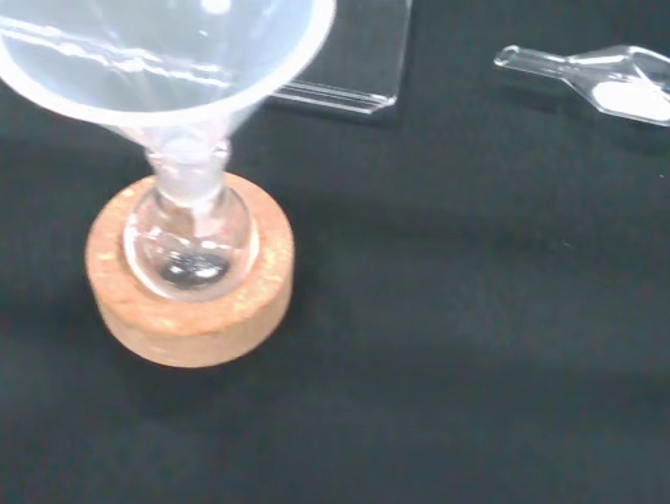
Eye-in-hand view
**Check whether the distance from the camera to the weighing funnel at x=611, y=76 exceeds 1 m.**
no

**Tell me which of point x=174, y=502 and point x=401, y=36 sits nearer to the lens.**
point x=174, y=502

**How far away does point x=393, y=269 sit from the point where this was shot in metres?**
around 0.359 m

**What's the z-distance of point x=499, y=225 from the camera in metres?**
around 0.377 m

**Check whether the distance from the camera to point x=556, y=42 is below 0.2 m.**
no

**Estimate how far from the lens point x=624, y=450 is. Report lengths in metres.**
around 0.321 m

